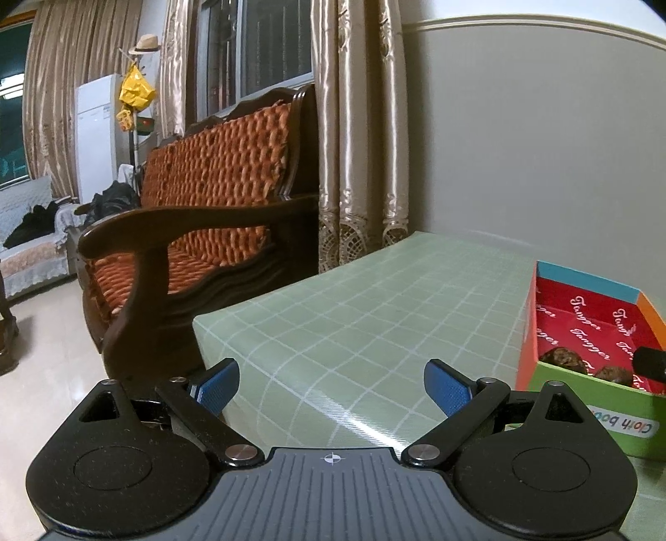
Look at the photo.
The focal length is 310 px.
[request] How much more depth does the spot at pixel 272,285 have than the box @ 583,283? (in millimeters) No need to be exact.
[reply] 503 mm
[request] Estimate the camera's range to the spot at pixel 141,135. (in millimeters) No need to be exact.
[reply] 1987 mm
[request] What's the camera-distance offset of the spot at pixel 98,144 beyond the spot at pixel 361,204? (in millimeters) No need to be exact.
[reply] 1261 mm
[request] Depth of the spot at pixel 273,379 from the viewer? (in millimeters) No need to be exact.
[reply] 256 mm
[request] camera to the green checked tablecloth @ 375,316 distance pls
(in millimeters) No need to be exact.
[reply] 343 mm
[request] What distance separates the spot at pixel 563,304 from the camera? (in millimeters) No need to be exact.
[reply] 332 mm
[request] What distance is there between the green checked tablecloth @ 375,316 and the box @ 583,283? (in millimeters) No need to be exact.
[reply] 284 mm
